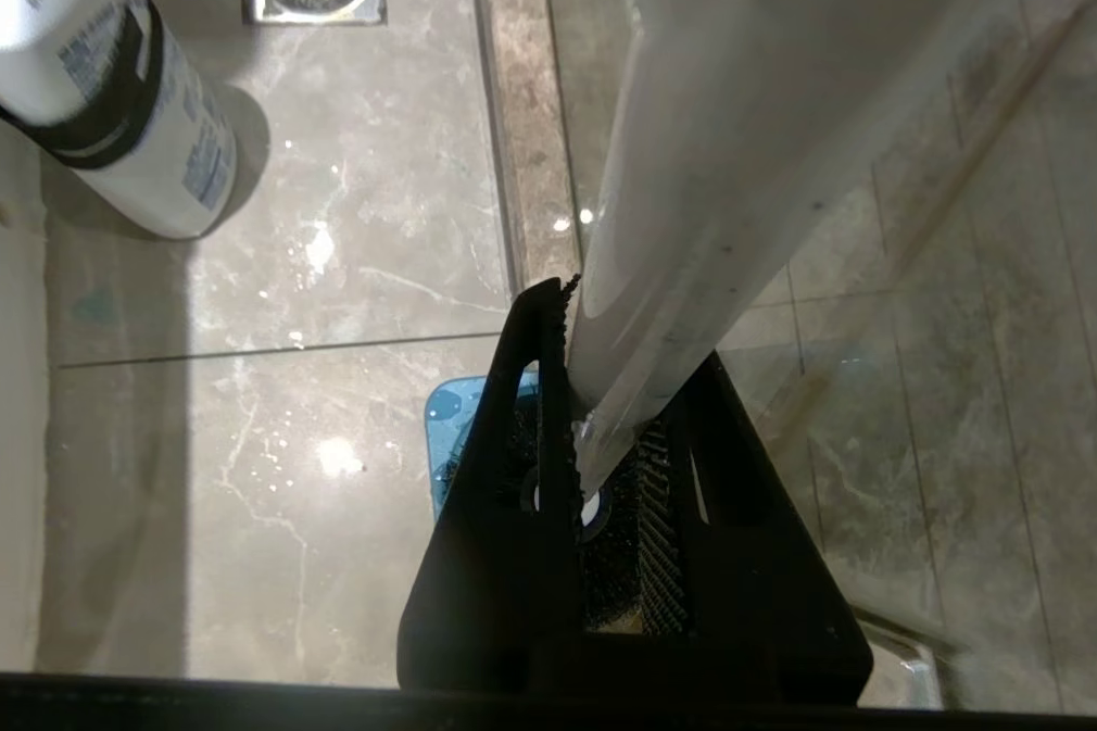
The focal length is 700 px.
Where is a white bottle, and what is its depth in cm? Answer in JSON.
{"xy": [38, 15], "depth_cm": 26.2}
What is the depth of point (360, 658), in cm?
45.8
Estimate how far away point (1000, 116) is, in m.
0.581
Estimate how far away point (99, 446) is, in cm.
44.7
